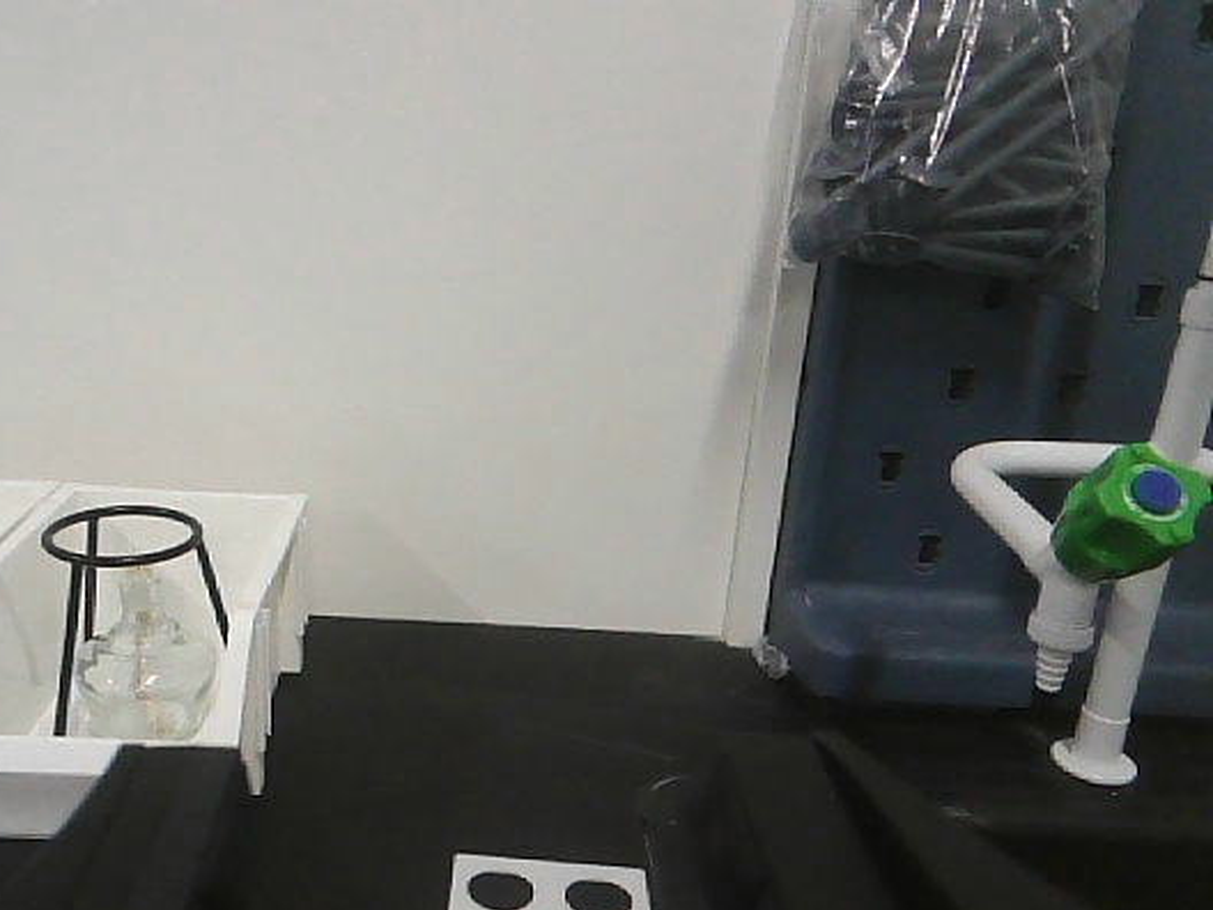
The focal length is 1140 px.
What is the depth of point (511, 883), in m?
0.400
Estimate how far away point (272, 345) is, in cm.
75.1
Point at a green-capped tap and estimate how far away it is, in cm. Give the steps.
Pixel: (1129, 515)
Endpoints: (1092, 473), (1165, 559)
Apparent size = sqrt((1165 - 1092)^2 + (559 - 473)^2) = 113 px
Real size: about 3.9 cm
Depth = focal length * real size / apparent size = 1140 * 3.9 / 113 = 39.3 cm
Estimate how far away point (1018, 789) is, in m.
0.642
